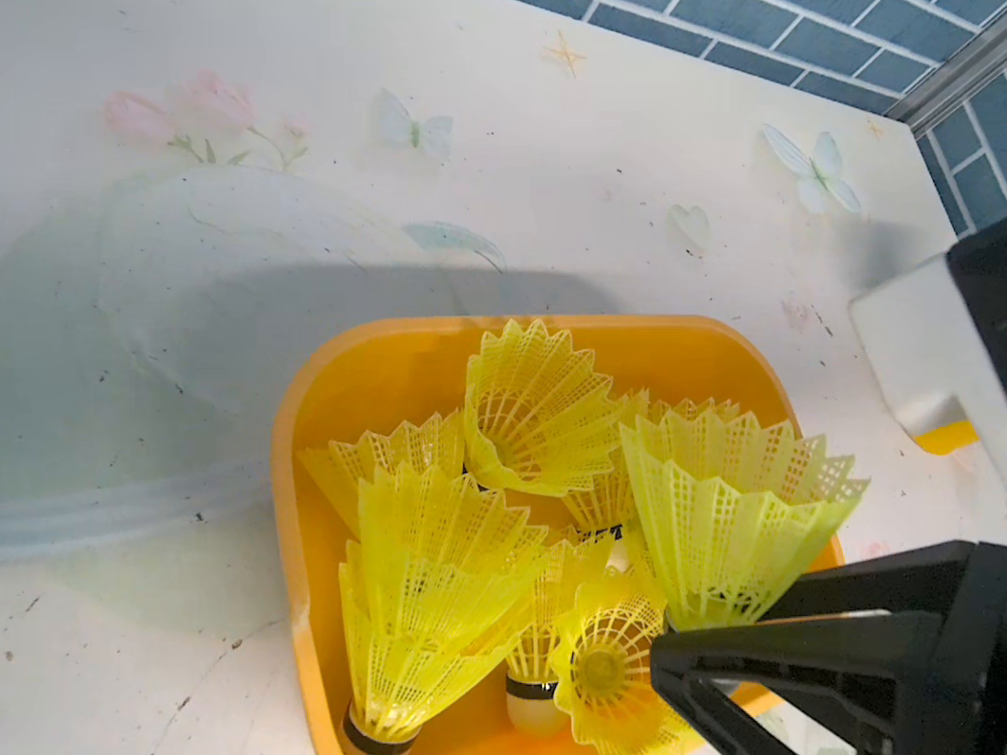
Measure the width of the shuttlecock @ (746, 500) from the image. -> 6.9 cm, roughly.
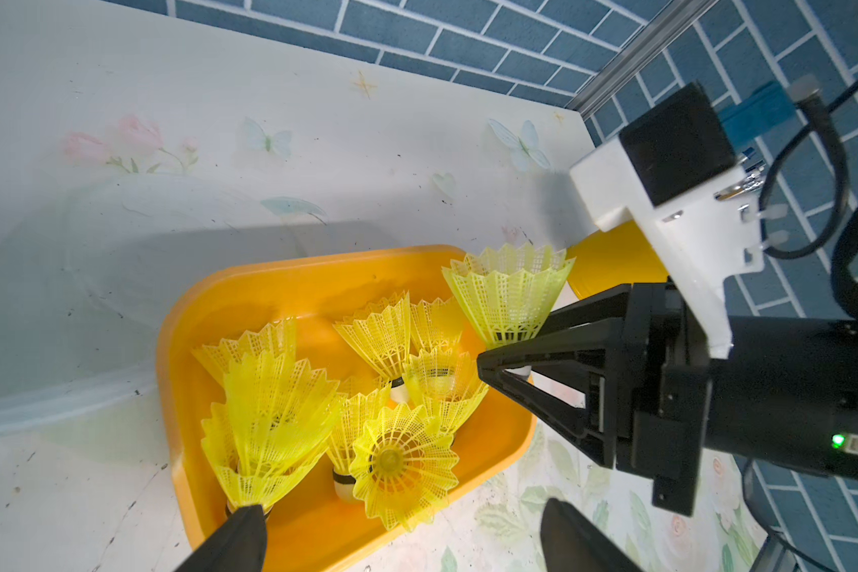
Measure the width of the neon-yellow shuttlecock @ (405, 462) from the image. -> 6.4 cm, roughly.
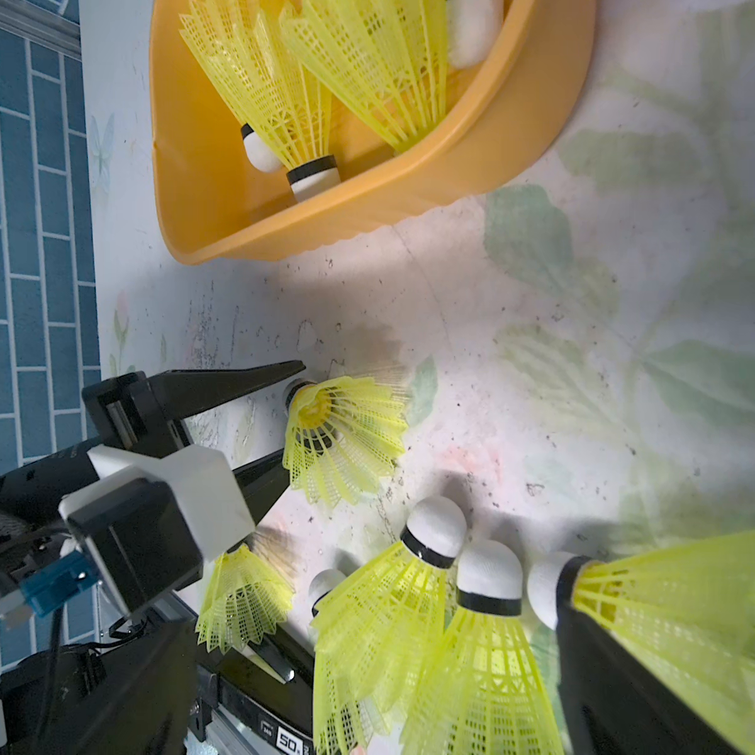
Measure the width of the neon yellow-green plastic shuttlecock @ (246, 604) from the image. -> 5.8 cm, roughly.
